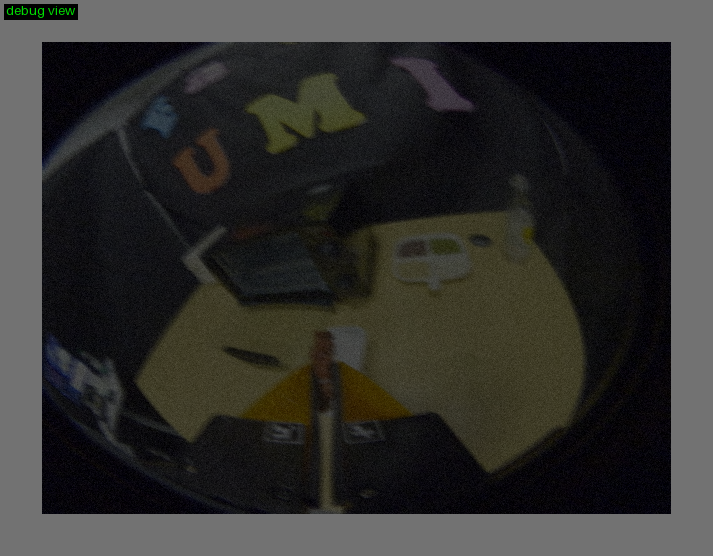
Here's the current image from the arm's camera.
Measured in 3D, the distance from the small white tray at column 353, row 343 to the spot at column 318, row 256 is 16.6 centimetres.
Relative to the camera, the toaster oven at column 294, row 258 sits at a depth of 53.9 centimetres.
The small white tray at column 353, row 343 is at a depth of 31.8 centimetres.
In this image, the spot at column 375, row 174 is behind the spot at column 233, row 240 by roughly 23.8 centimetres.
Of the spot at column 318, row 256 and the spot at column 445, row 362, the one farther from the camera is the spot at column 318, row 256.
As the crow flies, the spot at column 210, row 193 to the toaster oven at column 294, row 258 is 59.1 centimetres.
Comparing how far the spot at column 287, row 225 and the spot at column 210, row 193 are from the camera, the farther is the spot at column 210, row 193.
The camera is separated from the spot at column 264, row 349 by 37.1 centimetres.
